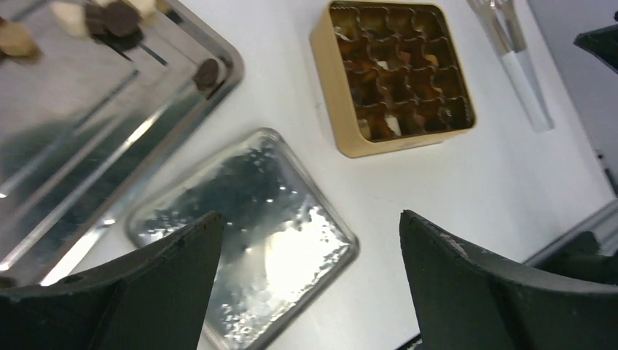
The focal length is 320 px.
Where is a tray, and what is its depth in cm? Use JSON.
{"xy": [290, 244], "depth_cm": 34.8}
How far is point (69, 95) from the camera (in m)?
0.301
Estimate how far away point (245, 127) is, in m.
0.357
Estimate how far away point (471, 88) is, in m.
0.497
